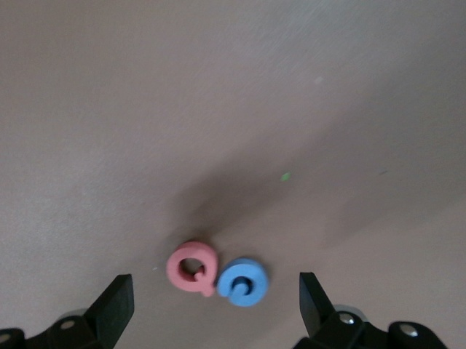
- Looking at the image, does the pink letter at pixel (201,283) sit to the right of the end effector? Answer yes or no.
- no
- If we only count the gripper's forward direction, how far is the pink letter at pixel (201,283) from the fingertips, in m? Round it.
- 0.02 metres
